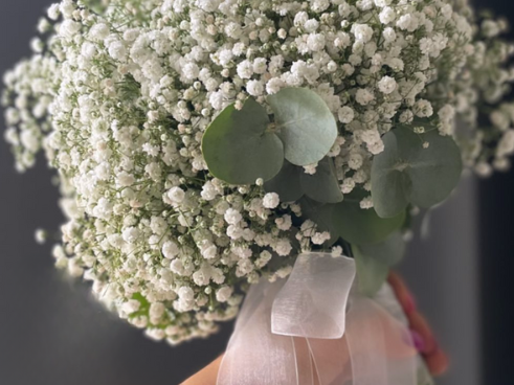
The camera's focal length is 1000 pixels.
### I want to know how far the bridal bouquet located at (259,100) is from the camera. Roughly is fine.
18 in

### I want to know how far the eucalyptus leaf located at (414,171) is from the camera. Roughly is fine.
19 in

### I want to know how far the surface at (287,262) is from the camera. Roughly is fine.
19 in

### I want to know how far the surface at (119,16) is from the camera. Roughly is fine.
20 in

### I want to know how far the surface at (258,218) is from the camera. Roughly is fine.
18 in

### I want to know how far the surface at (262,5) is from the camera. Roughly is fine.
18 in

